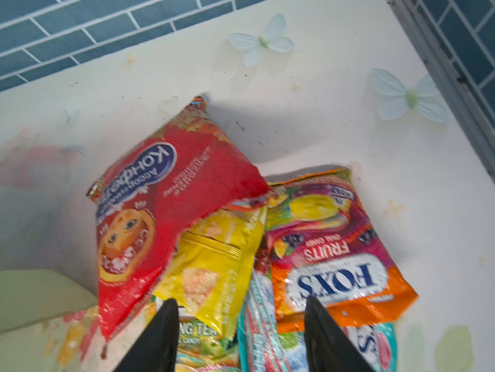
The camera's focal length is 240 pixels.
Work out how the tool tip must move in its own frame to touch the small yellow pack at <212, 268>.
Left 2.5 cm, down 11.5 cm, forward 12.7 cm

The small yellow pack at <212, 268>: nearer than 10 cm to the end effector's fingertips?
Nope

